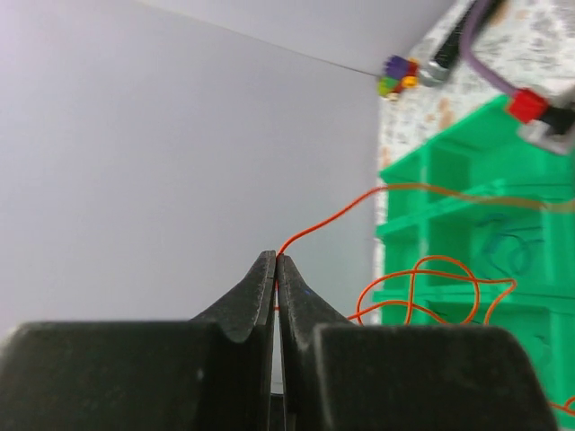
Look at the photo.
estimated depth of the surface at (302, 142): 847 millimetres
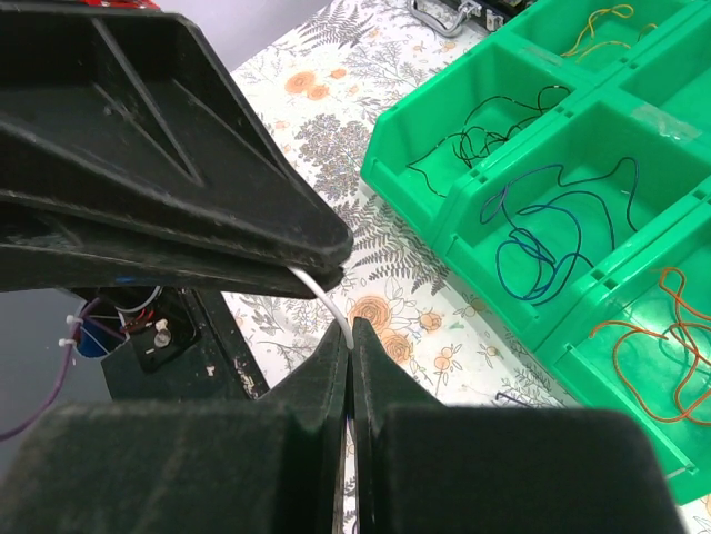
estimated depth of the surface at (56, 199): 88 millimetres
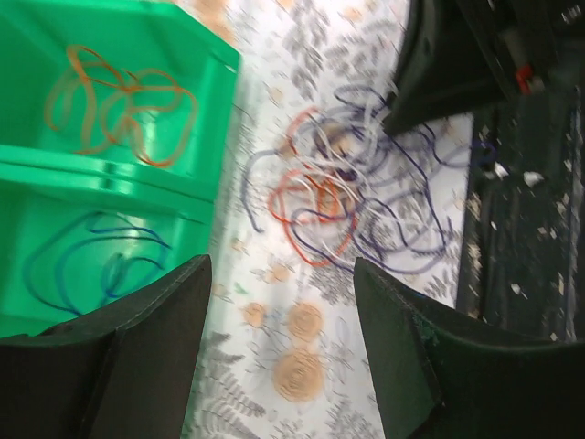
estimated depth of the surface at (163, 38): 258 millimetres
